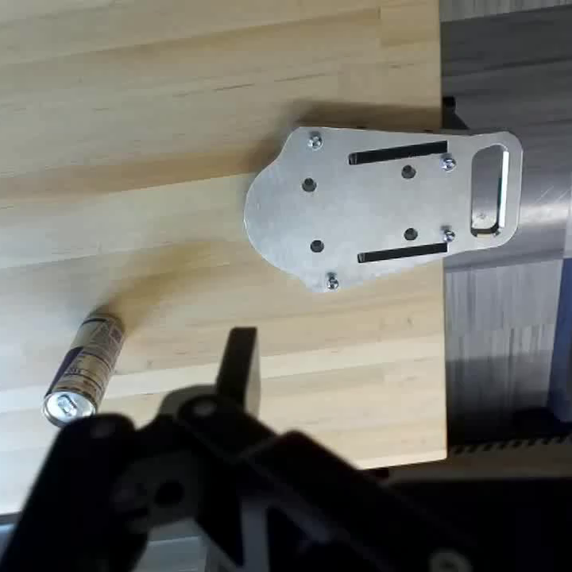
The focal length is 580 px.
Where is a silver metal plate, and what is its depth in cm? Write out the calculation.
Pixel: (333, 211)
Edges: (245, 207), (518, 214)
Size in pixels = sqrt((518 - 245)^2 + (214 - 207)^2) = 273 px
Physical size ≈ 28.7 cm
Distance = focal length * physical size / size in pixels = 580 * 28.7 / 273 = 61.0 cm
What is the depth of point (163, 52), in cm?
52.9
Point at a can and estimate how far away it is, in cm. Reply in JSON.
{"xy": [79, 384], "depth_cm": 57.0}
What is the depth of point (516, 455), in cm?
165.7
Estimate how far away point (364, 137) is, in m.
0.556
